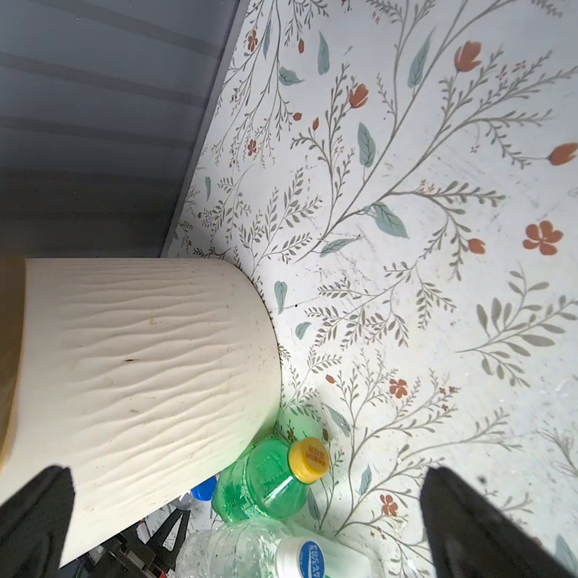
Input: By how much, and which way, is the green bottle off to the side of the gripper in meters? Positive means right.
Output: 0.017
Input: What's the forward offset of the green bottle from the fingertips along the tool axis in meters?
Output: 0.146
